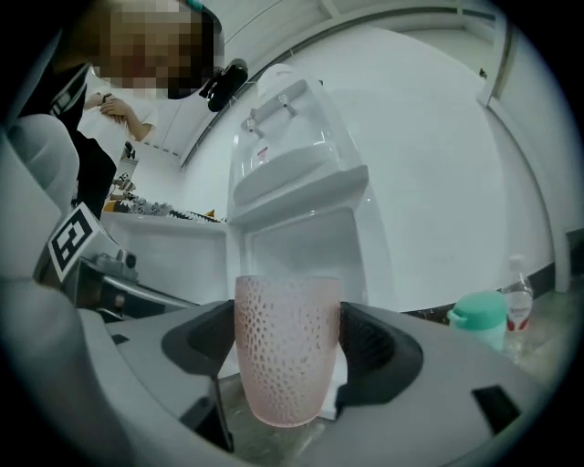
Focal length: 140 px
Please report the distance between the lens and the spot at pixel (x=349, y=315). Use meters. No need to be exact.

The z-distance from the camera to the spot at pixel (x=349, y=315) is 0.07 m.

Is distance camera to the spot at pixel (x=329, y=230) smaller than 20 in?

yes

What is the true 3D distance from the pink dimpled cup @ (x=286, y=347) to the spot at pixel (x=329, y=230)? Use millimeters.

The segment joining the pink dimpled cup @ (x=286, y=347) and the spot at pixel (x=329, y=230) has a length of 324 mm.

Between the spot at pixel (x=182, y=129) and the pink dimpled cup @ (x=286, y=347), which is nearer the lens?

When the pink dimpled cup @ (x=286, y=347) and the spot at pixel (x=182, y=129) are compared by distance to the camera, the closer is the pink dimpled cup @ (x=286, y=347).

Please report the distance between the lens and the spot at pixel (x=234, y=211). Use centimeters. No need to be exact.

Relative to the camera, the spot at pixel (x=234, y=211) sits at a depth of 28 cm.

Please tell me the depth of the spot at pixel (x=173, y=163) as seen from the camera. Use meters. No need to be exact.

Seen from the camera, the spot at pixel (x=173, y=163) lies at a depth of 2.23 m.

